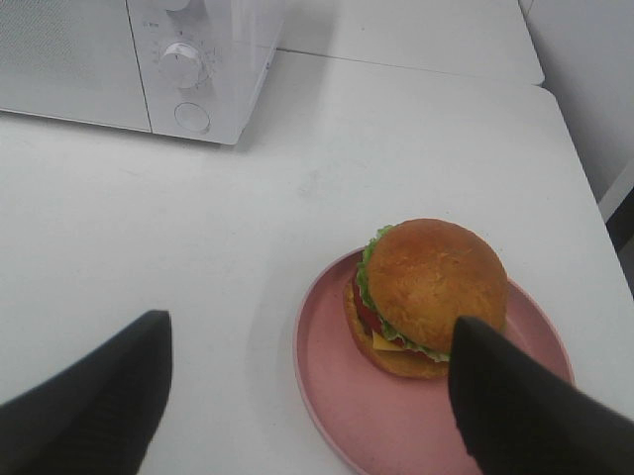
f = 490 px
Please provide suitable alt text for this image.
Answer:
A robotic gripper is positioned above a white surface near a burger on a pink plate.
Estimate, in the real 3D scene, the distance from the pink plate seen at (343, 390) to the spot at pixel (373, 181). (in mm) Leave out the unit.
Answer:
231
how far the spot at pixel (6, 254) from the burger seen at (428, 293)
(in mm) Leave out the unit.
Answer:
358
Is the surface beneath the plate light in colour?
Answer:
Yes, the surface beneath the plate is white.
how far apart the spot at pixel (523, 378) and the spot at pixel (451, 91)
(in mm) Leave out the unit.
Answer:
599
Tell me how far it is between the spot at pixel (141, 144) and the spot at pixel (64, 381). (in mm) Leave out the unit.
Answer:
488
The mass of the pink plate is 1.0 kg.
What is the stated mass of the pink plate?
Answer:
1.0 kg
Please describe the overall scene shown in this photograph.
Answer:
A burger with a glossy brown bun rests on a round pink plate, which sits on a plain white surface. A grey, box-like object with round knobs stands at the upper left. Two dark, blurred gripper fingers extend into the view from the lower edge.
